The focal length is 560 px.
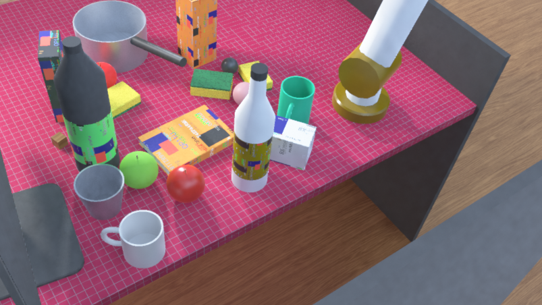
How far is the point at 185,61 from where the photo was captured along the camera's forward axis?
1.24 m

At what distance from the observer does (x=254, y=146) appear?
1051 millimetres

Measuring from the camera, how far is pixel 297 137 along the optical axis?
1166mm

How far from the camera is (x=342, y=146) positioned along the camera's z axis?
49.88 inches

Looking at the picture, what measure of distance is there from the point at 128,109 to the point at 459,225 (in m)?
0.83

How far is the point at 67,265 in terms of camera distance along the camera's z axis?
3.276ft

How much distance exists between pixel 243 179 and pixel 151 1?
713 mm

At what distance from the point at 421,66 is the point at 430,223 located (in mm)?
666

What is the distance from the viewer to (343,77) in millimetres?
1267

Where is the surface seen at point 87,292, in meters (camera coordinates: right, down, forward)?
(-0.322, 0.246, 0.978)

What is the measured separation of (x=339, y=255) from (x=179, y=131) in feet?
2.68

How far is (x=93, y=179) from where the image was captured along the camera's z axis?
1.08 meters

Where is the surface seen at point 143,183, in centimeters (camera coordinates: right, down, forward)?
(-25.2, 6.2, 110.3)

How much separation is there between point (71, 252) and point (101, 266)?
61 millimetres

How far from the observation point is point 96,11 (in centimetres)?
140.5

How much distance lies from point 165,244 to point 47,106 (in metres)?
0.47

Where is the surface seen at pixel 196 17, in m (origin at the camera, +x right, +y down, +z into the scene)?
(-0.173, -0.313, 1.291)

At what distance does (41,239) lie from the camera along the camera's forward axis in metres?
1.03
